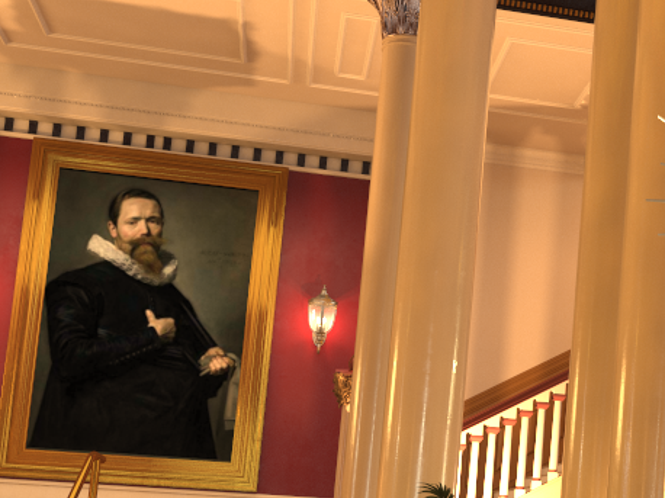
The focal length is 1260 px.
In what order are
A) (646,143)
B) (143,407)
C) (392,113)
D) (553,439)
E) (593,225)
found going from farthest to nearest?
(143,407), (553,439), (392,113), (593,225), (646,143)

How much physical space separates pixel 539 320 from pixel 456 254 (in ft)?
28.4

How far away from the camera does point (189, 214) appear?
45.5ft

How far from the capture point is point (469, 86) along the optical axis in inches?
227

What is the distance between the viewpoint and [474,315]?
1403 centimetres

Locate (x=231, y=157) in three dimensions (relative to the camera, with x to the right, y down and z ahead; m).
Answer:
(-1.03, -0.94, 14.06)

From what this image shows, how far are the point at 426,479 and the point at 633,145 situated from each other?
1.65 m

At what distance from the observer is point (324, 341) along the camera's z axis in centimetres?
1367

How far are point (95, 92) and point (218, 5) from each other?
103 inches

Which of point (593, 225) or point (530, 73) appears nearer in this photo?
point (593, 225)

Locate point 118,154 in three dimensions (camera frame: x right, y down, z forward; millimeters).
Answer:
(-2142, -934, 13930)

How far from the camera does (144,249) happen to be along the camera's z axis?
45.2 feet

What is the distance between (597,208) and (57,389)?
879 centimetres

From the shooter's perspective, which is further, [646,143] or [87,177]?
[87,177]

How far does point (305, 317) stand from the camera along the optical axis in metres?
13.7

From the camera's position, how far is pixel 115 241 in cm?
1378

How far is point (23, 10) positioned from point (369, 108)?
342cm

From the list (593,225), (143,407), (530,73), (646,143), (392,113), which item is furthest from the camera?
(143,407)

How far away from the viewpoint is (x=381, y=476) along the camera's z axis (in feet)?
18.0

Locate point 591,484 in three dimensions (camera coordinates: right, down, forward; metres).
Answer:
(1.14, 1.03, 5.42)

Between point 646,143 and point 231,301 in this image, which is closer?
point 646,143

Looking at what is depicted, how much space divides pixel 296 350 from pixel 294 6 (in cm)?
389

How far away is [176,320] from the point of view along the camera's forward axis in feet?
44.7
